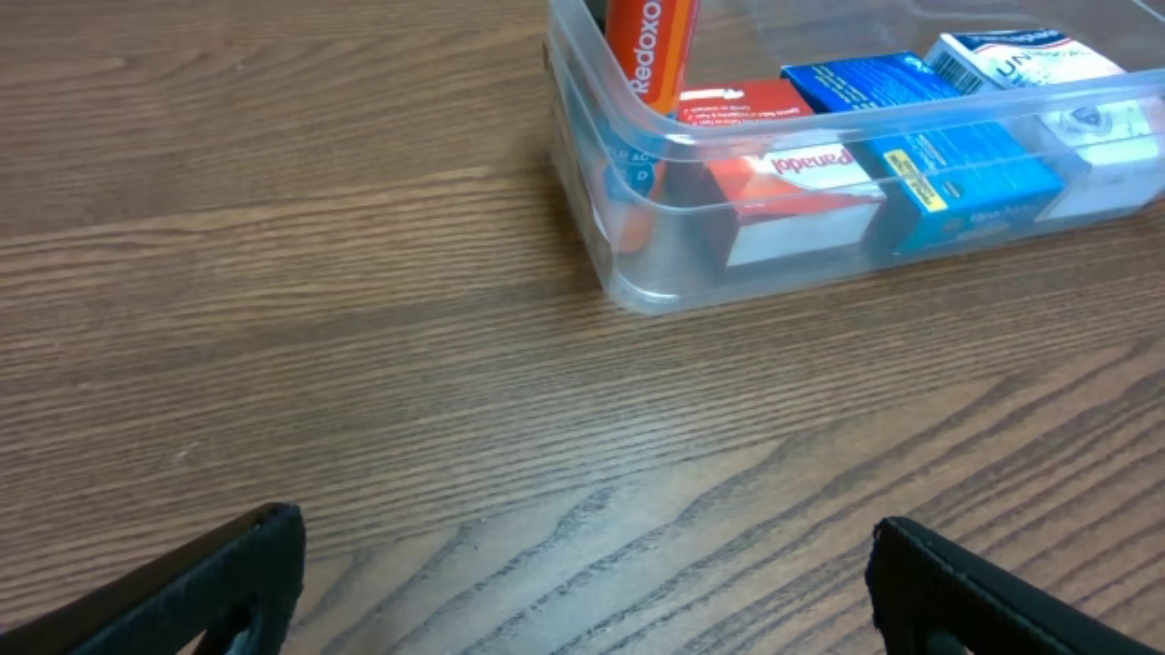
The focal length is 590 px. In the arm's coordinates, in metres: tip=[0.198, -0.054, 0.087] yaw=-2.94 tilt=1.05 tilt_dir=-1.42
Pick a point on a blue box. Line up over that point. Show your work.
Blue box: at (976, 202)
Spot straight below the gripper: (548, 625)
Offset right in the image ≈ 0.171 m
Offset up in the image ≈ 0.160 m
Image right, in the arm's axes = (cos(yaw), sin(yaw)) = (cos(-2.94), sin(-2.94)) = (-0.980, -0.200)
Image up, in the arm's axes = (-sin(yaw), cos(yaw)) = (0.200, -0.980)
Move = offset right · image right + offset up · image up = 0.171 · (-0.980, -0.200) + 0.160 · (0.200, -0.980) = (-0.136, -0.191) m
New position = tip + move = (0.198, -0.054) + (-0.136, -0.191) = (0.062, -0.245) m
Length of the move = √((-0.136)² + (-0.191)²) = 0.234 m
Lined up already (within 0.02 m)? 0.234 ≥ 0.02, so no
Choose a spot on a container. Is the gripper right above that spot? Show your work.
Container: at (758, 35)
Spot straight below the gripper: (548, 625)
Offset right in the image ≈ 0.118 m
Offset up in the image ≈ 0.340 m
Image right, in the arm's axes = (cos(yaw), sin(yaw)) = (cos(-2.94), sin(-2.94)) = (-0.980, -0.200)
Image up, in the arm's axes = (-sin(yaw), cos(yaw)) = (0.200, -0.980)
Move = offset right · image right + offset up · image up = 0.118 · (-0.980, -0.200) + 0.340 · (0.200, -0.980) = (-0.048, -0.357) m
New position = tip + move = (0.198, -0.054) + (-0.048, -0.357) = (0.150, -0.411) m
Length of the move = √((-0.048)² + (-0.357)²) = 0.360 m
Lined up (within 0.02 m)? 0.360 ≥ 0.02, so no
